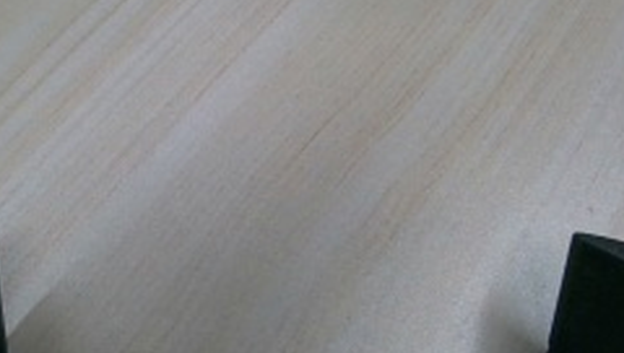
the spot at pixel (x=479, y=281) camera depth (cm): 10.9
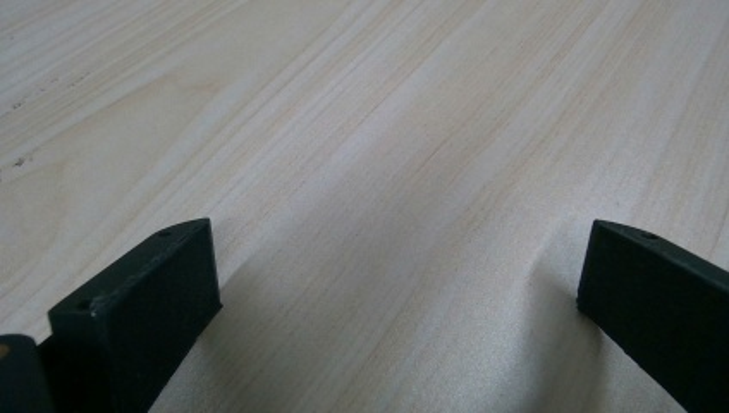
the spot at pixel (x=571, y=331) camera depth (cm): 9.5
